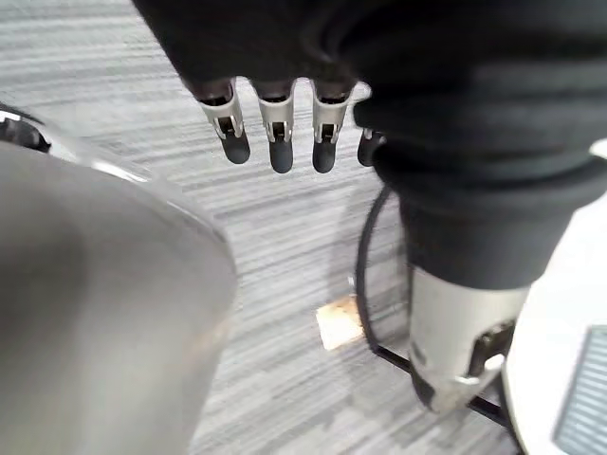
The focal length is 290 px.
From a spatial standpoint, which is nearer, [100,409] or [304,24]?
[304,24]

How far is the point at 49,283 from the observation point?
0.417 feet

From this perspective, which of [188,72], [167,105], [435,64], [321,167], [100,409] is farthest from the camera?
[167,105]

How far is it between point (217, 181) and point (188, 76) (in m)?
0.523

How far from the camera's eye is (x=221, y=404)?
0.638 meters

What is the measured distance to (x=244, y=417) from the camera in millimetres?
662

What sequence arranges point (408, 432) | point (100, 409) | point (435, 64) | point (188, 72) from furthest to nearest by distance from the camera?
point (408, 432), point (100, 409), point (188, 72), point (435, 64)

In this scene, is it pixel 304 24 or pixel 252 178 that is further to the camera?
pixel 252 178

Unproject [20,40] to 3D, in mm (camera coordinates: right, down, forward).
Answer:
(-476, -319, 452)

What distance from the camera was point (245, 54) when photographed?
0.078m

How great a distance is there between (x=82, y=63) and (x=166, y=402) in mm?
597

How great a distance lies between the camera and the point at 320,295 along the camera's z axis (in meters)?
0.707

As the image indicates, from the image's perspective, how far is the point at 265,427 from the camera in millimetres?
686

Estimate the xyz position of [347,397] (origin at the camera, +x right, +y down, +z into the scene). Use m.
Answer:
(0.096, 0.435, 0.770)

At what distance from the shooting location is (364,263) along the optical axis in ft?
2.483

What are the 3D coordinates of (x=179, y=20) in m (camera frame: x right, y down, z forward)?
(-0.032, -0.052, 0.069)

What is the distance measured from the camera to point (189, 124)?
561 millimetres

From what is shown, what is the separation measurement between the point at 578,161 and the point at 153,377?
0.190m

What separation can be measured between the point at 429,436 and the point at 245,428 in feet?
2.020

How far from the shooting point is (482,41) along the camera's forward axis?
4.0 centimetres

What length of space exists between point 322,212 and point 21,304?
59.5 cm

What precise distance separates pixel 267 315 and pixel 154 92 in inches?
19.89

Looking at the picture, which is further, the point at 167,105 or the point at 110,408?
the point at 167,105
